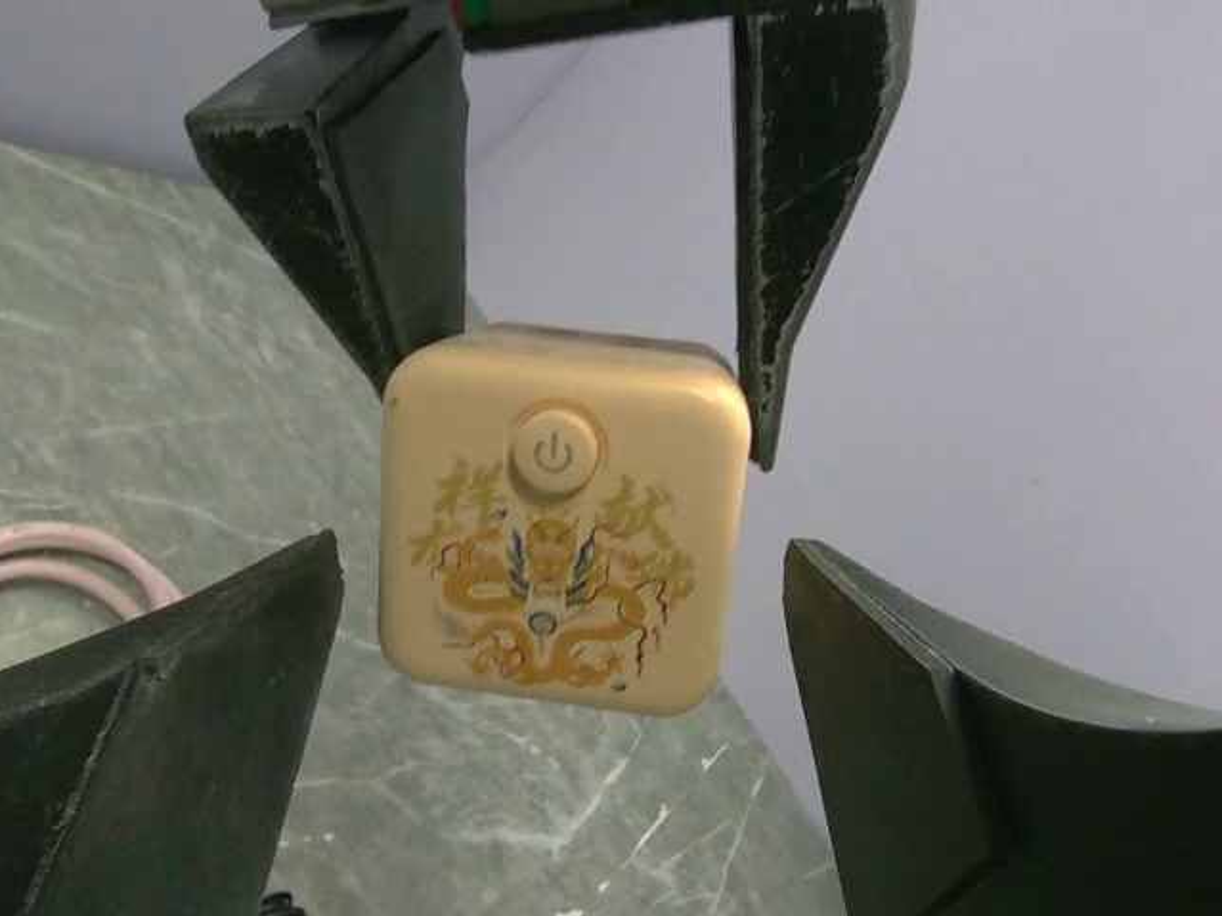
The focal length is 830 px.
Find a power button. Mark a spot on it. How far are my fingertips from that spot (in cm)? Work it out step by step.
Where the fingertips would meet: at (562, 559), depth ≈ 14.9 cm
Power button: at (553, 440), depth ≈ 12.3 cm
Ahead = object depth − fingertip depth = 12.3 − 14.9 = -2.6 cm
Right of the fingertips ≈ 0.0 cm
Down from the fingertips ≈ -2.1 cm
Straight-line distance = √(ahead² + right² + down²) = √((-2.6)² + 0.0² + (-2.1)²) = 3.3 cm
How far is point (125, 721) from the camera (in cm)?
8.3
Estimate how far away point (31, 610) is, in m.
0.32
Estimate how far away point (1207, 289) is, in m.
0.50
